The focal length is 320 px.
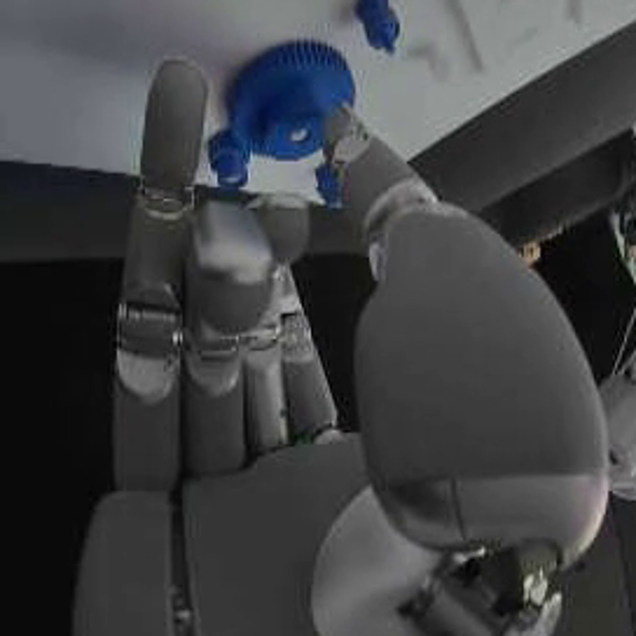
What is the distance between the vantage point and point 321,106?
0.403 ft

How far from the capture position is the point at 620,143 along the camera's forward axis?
727 mm

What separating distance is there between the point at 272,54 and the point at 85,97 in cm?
7.7

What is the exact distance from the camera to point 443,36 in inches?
4.65

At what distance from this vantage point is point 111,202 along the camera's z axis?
0.551ft

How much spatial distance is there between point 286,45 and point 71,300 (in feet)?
1.67

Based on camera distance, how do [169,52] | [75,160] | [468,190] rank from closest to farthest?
[169,52]
[75,160]
[468,190]

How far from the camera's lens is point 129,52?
0.271 ft

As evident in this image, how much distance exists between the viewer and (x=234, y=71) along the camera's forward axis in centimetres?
10.9

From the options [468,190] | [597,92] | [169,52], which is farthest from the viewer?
[468,190]

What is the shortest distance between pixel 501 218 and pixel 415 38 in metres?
1.22

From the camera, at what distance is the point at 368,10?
9.1 centimetres

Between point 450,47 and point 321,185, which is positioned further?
point 321,185

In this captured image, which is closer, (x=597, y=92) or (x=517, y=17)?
(x=517, y=17)

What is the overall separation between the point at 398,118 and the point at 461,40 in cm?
6.2

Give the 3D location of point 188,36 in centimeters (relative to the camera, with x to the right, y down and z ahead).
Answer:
(-4.8, -7.7, 8.7)

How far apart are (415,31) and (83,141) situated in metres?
0.16

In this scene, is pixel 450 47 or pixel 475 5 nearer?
pixel 475 5

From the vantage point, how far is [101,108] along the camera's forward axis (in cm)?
9.9

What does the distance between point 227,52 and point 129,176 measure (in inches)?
3.75

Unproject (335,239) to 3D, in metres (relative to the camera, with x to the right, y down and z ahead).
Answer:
(0.024, -0.085, 0.420)

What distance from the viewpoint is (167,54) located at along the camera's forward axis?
9.1 centimetres

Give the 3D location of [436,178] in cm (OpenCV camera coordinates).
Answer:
(13.5, -12.6, 32.7)
